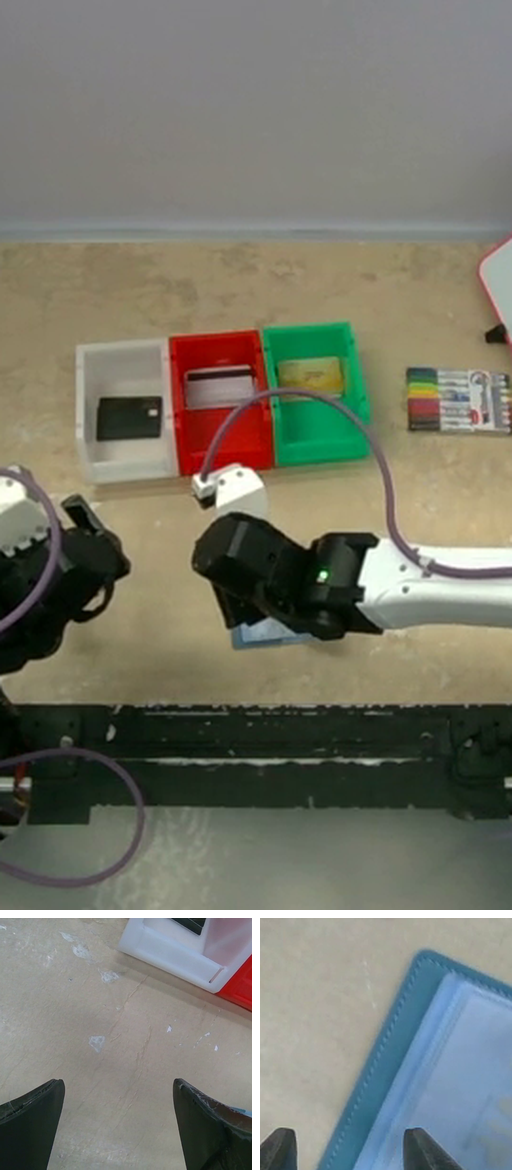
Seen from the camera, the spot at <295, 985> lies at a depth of 8 inches.
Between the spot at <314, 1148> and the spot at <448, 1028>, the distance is 3 inches.
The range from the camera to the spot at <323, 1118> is 8 inches.
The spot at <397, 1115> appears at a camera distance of 8 inches.
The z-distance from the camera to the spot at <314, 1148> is 8 inches.
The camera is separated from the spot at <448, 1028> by 8 inches.
